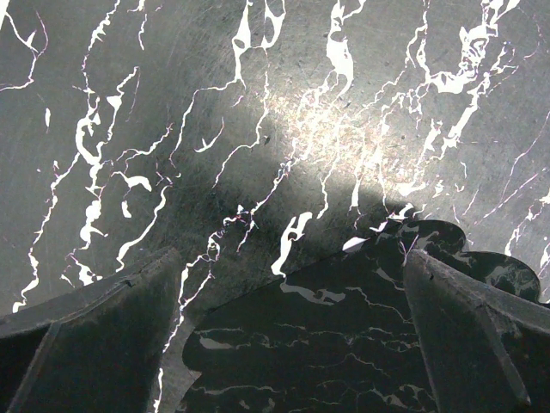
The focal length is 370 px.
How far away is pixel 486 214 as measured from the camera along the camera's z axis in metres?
0.281

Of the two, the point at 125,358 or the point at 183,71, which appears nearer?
the point at 125,358

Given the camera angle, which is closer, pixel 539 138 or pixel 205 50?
pixel 205 50

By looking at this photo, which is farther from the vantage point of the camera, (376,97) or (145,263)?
(376,97)

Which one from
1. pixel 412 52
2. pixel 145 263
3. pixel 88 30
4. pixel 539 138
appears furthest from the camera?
pixel 539 138

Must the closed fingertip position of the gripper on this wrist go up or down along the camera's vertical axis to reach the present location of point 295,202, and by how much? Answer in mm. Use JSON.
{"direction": "up", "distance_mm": 22}

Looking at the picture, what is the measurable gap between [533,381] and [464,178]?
22.6 centimetres

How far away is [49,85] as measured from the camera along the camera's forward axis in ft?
0.728

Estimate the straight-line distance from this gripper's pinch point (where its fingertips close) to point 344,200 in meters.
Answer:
0.124

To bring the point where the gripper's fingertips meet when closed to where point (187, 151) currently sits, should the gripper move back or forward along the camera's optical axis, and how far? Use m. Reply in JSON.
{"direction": "forward", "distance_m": 0.092}

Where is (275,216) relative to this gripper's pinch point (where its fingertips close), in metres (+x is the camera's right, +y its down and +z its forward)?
(-0.006, -0.012, 0.111)

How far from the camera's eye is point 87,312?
0.081 meters

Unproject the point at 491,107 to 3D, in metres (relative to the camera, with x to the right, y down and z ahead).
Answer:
(0.156, -0.072, 0.257)

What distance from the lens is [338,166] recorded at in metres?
0.256

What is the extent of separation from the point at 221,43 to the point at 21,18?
0.353 feet

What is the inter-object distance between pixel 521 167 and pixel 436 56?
0.112 metres

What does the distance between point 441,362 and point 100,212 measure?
216mm

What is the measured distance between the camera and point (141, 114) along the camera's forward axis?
0.232m

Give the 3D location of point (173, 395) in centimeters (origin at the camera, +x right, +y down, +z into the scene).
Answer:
(-7.9, 14.6, 29.0)

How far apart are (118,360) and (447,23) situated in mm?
263

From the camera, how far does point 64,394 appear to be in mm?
69

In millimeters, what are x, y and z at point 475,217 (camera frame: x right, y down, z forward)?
(157, 8, 280)

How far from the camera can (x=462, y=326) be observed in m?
0.098

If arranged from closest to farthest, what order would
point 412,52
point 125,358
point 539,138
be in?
1. point 125,358
2. point 412,52
3. point 539,138

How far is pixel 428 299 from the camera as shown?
0.401 ft

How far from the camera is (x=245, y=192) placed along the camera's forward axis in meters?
0.253

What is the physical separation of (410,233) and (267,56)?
0.535 feet
